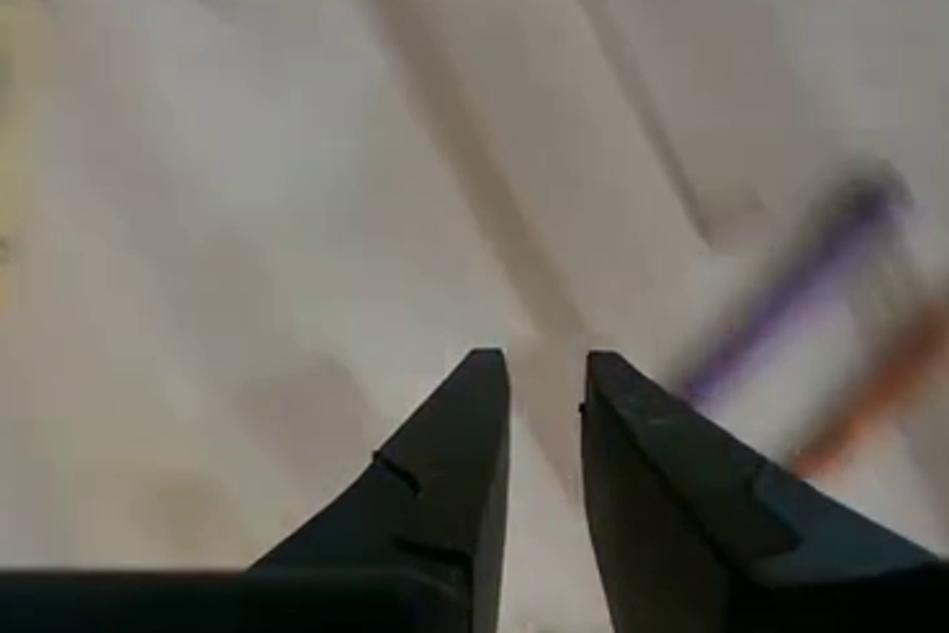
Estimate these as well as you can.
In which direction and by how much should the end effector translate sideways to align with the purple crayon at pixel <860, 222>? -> Right by 7.8 centimetres
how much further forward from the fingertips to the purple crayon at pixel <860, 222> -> About 9.0 centimetres
